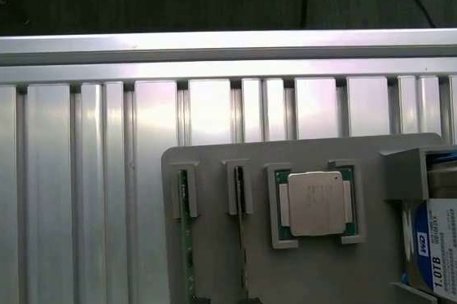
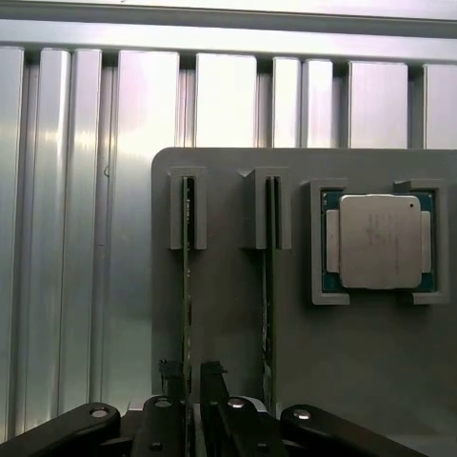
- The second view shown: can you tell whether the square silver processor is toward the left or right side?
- right
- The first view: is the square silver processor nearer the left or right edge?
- right
